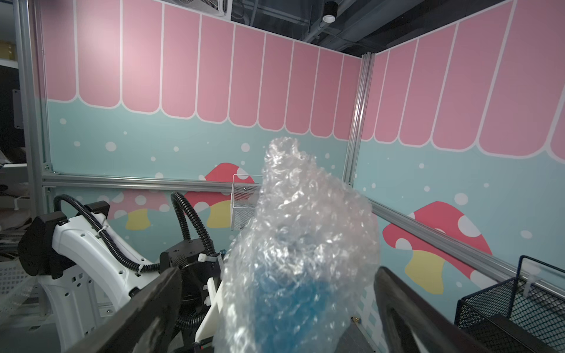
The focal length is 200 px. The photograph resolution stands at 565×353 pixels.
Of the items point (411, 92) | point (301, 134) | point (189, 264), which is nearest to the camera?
point (189, 264)

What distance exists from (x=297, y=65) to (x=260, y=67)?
0.14m

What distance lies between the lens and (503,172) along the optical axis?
1.362 ft

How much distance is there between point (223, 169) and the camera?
2.342ft

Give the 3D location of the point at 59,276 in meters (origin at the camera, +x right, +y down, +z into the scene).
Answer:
(-0.396, 0.180, 0.357)

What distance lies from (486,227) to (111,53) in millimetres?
1035

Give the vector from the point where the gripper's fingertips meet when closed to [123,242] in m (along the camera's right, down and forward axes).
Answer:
(-0.274, 0.069, 0.255)

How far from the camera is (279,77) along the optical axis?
713 mm

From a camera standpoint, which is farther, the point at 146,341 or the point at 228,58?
the point at 228,58

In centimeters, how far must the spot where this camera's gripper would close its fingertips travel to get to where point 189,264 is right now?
21.6

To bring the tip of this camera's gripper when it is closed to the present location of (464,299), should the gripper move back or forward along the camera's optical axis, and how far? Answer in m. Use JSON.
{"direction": "forward", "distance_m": 0.224}

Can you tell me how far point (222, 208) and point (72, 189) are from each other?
1.460ft

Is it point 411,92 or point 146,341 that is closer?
point 146,341

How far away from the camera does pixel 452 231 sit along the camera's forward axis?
0.49 meters

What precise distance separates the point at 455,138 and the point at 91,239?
800mm

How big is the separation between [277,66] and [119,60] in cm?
47.8

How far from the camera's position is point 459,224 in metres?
0.48

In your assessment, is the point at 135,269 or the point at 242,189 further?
the point at 242,189

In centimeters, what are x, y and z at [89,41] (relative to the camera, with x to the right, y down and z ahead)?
(-52.1, -33.2, 54.3)

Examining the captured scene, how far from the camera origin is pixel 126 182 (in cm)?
62.0

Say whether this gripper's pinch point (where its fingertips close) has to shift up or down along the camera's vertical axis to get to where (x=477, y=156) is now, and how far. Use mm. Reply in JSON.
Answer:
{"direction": "up", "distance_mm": 82}

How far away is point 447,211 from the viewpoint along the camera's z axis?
50.6cm

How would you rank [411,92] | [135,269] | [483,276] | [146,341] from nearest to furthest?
[146,341], [135,269], [483,276], [411,92]

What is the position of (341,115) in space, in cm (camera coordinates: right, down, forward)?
(26.1, -21.4, 81.1)

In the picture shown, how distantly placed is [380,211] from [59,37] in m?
1.05

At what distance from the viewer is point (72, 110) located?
0.56 meters

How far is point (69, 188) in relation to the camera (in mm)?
595
